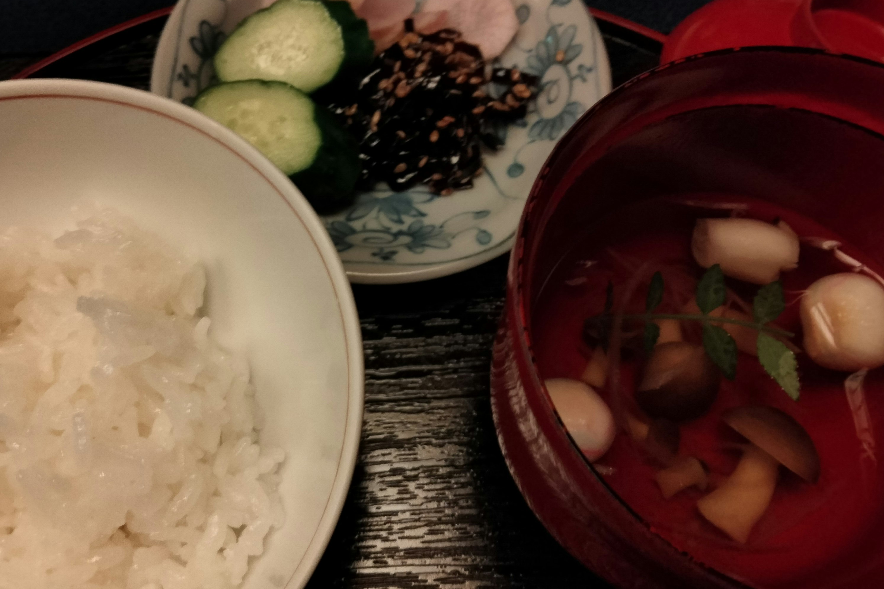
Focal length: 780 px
the pink pickled turnip slice seen at <477, 11> camera depth (m) = 0.203
depth of the cucumber slice seen at <288, 135> (m) = 0.171
the spot at pixel <192, 378> distance from lens (m) = 0.130
distant one of the spot at pixel <636, 433>, the spot at pixel <174, 229> = spot at pixel <174, 229>
